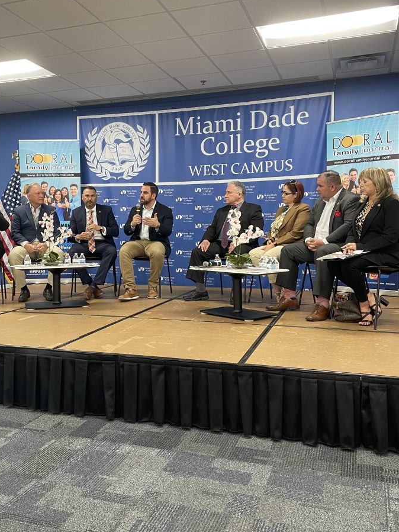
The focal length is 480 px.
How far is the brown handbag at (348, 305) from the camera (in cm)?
364.6
